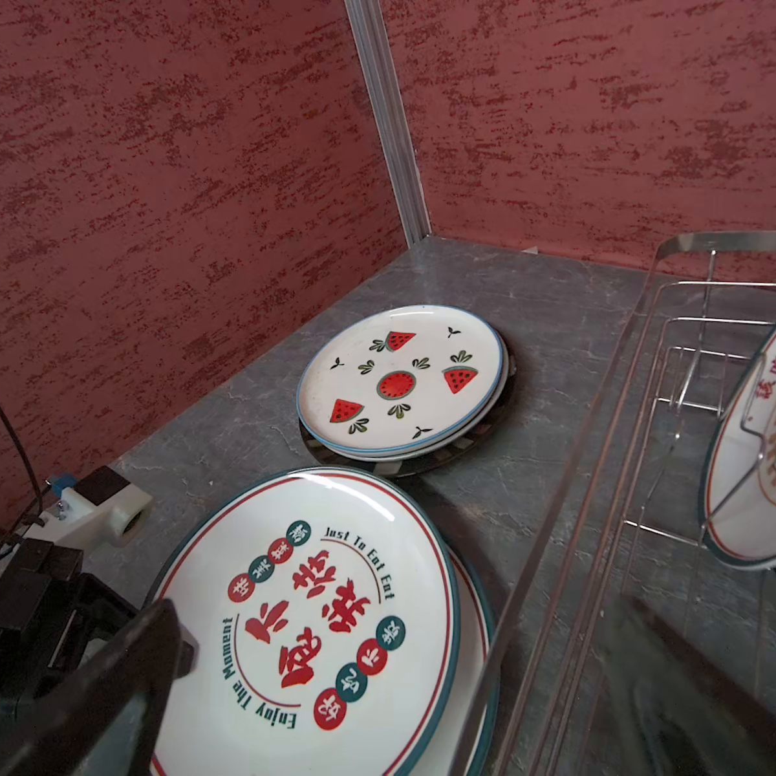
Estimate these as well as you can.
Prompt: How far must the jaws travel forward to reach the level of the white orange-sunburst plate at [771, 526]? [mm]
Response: Something like 97 mm.

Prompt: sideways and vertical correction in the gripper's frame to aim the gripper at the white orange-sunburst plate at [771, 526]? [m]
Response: It's 0.19 m right and 0.07 m down.

